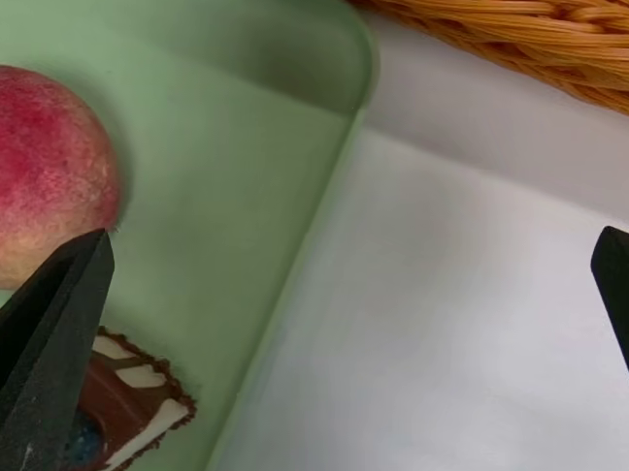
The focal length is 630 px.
**Question:** Are the camera and pixel (141, 276) separated by more than 0.18 m?
A: No B: Yes
**Answer:** B

**Question:** Determine whether pixel (12, 77) or pixel (496, 340) is closer to the camera.
A: pixel (12, 77) B: pixel (496, 340)
**Answer:** A

**Question:** Tell me the distance from the camera to pixel (394, 289).
A: 0.04 m B: 0.07 m C: 0.24 m D: 0.13 m
**Answer:** C

